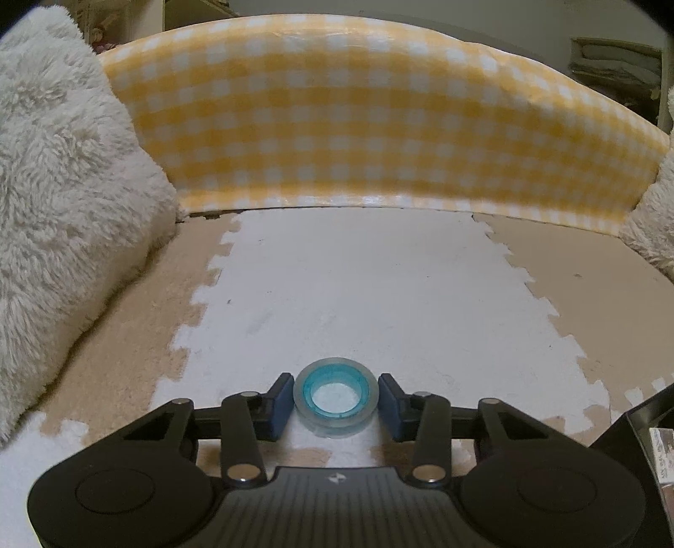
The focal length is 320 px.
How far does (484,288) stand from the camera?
24.2 centimetres

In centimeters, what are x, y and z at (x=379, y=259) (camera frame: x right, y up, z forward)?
(3.8, 4.2, 27.1)

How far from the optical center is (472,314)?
0.712 ft

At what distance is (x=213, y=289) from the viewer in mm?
236

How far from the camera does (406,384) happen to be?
17.1 centimetres

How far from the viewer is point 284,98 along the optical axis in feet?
0.85

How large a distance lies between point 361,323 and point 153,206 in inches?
8.48

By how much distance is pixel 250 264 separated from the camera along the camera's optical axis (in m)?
0.26

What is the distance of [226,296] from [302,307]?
0.199ft

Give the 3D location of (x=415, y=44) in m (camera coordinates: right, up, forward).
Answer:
(0.077, 0.254, 0.216)

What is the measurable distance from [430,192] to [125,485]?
1.286ft

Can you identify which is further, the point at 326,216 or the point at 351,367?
the point at 326,216

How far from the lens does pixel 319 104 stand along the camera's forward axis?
0.874ft

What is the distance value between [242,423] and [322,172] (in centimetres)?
31.7

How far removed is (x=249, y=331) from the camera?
0.661 ft

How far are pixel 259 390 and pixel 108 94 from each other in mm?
309

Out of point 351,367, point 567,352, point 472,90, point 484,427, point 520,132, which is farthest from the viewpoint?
point 520,132

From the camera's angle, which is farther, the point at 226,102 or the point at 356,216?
the point at 356,216

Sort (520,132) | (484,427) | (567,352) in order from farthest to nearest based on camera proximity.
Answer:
(520,132) → (567,352) → (484,427)

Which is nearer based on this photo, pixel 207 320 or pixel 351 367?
pixel 351 367

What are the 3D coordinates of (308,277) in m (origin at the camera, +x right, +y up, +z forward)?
(-0.021, 0.025, 0.250)

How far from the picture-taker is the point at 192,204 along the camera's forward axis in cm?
35.2

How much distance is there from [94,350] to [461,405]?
24.9 centimetres
